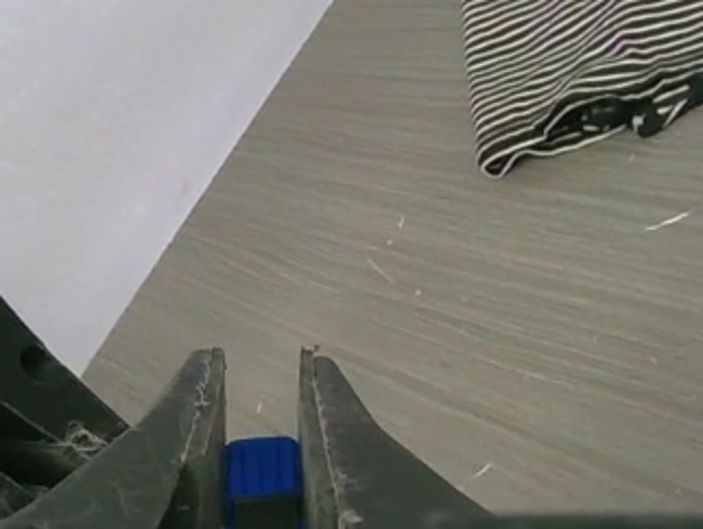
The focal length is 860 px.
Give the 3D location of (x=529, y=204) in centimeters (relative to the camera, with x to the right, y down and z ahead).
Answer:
(11.3, -3.8, 56.3)

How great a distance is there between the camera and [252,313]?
0.66m

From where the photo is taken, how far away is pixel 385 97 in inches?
27.79

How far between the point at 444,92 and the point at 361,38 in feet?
0.47

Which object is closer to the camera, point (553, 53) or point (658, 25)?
point (658, 25)

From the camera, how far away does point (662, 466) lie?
0.43 metres

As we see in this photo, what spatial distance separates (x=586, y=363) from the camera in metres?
0.48

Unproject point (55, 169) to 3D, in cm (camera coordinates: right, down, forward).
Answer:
(-26.4, -8.5, 74.3)

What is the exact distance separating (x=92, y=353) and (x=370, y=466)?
76.1 cm

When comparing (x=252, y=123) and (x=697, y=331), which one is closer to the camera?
(x=697, y=331)

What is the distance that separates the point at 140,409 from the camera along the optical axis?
2.199ft

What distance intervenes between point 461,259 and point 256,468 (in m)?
0.45

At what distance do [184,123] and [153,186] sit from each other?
68mm

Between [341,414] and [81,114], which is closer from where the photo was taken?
[341,414]

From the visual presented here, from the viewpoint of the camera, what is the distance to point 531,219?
55.5 cm

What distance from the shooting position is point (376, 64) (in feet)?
2.42

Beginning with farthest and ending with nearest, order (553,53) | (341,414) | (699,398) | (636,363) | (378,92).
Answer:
(378,92)
(553,53)
(636,363)
(699,398)
(341,414)

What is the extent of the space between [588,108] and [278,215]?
0.26 m

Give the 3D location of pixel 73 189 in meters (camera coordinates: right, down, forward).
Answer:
(-0.253, -0.068, 0.759)

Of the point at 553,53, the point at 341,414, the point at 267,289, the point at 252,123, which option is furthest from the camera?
the point at 252,123

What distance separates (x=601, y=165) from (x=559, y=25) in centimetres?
13.0

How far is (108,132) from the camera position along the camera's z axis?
30.26 inches

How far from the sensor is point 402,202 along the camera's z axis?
0.63 metres
